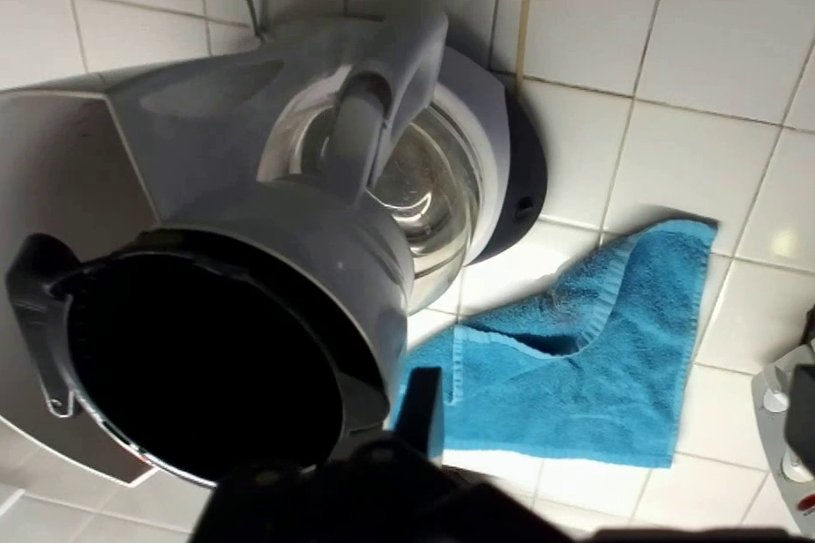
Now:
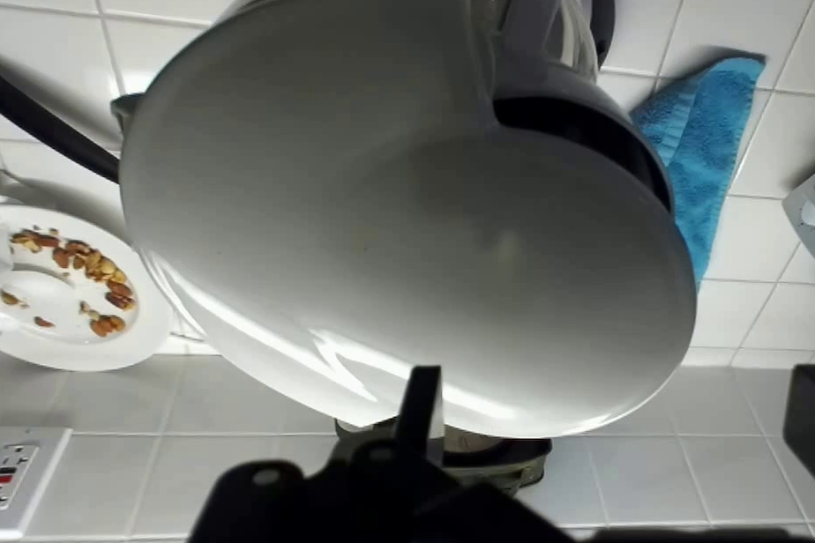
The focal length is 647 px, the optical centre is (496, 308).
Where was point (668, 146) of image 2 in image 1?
[605, 302]
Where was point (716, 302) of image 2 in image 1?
[696, 482]
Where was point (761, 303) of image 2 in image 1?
[750, 492]
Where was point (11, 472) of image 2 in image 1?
out of view
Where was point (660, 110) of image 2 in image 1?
[597, 264]
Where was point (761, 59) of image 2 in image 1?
[713, 224]
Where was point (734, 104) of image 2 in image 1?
[686, 267]
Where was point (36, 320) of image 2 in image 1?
hidden
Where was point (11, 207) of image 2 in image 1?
hidden
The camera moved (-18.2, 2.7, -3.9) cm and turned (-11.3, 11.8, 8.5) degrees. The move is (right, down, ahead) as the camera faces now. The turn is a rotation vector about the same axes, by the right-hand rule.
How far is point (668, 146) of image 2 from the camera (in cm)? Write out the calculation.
Same point in image 1: (605, 302)
Lens distortion: small
Corrected for the turn = (605, 302) rotated by (11.3, -11.8, -8.5) degrees = (460, 167)
Shift in x = 460 - 668 = -208 px
Pixels from centre = 460 - 496 = -36 px
Depth = (focal length * move right - pixels from centre * move ahead) / shift = (647 * (-18.2) - (-36) * (-3.9)) / (-208) = (-11775.4 - 140.4) / (-208) = -11915.8 / (-208) = 57.3 cm
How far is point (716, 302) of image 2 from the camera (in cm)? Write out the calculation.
Same point in image 1: (696, 482)
Lens distortion: small
Corrected for the turn = (696, 482) rotated by (11.3, -11.8, -8.5) degrees = (566, 327)
Shift in x = 566 - 716 = -150 px
Pixels from centre = 566 - 496 = 70 px
Depth = (focal length * move right - pixels from centre * move ahead) / shift = (647 * (-18.2) - 70 * (-3.9)) / (-150) = (-11775.4 - (-273)) / (-150) = -11502.4 / (-150) = 76.7 cm
